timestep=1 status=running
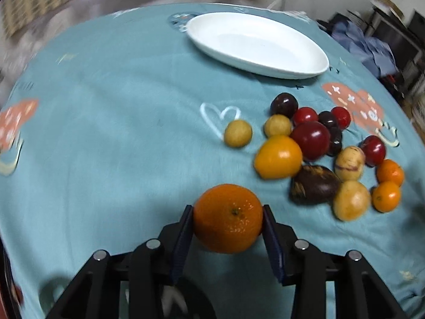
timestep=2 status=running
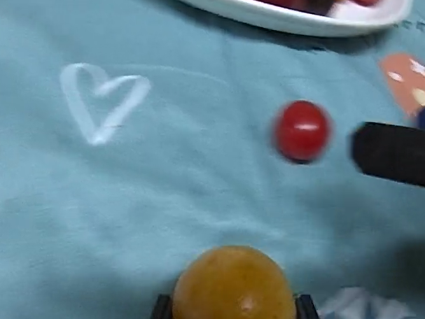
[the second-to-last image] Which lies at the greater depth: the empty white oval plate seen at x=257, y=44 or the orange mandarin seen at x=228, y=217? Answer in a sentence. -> Between the empty white oval plate seen at x=257, y=44 and the orange mandarin seen at x=228, y=217, the object deeper in the scene is the empty white oval plate.
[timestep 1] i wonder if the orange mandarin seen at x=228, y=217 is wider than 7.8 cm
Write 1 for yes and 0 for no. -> 0
